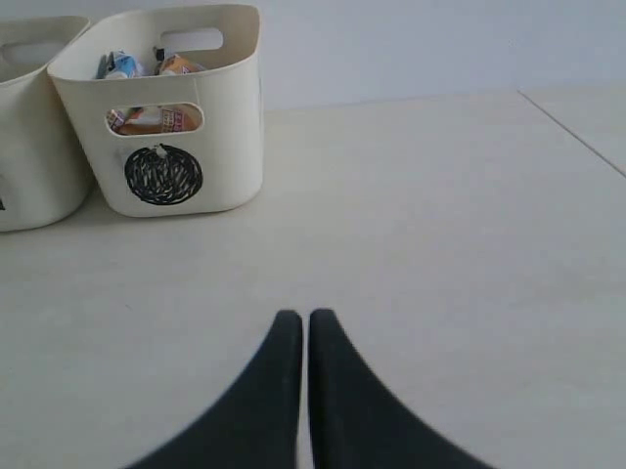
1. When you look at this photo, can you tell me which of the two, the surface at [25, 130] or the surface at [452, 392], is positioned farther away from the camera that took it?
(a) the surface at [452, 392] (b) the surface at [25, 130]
b
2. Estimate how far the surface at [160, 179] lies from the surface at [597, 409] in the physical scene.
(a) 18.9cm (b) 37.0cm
b
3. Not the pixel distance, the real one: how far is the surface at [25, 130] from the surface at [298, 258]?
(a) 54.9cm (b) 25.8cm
b
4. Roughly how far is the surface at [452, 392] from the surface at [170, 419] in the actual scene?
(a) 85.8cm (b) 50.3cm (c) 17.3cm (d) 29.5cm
c
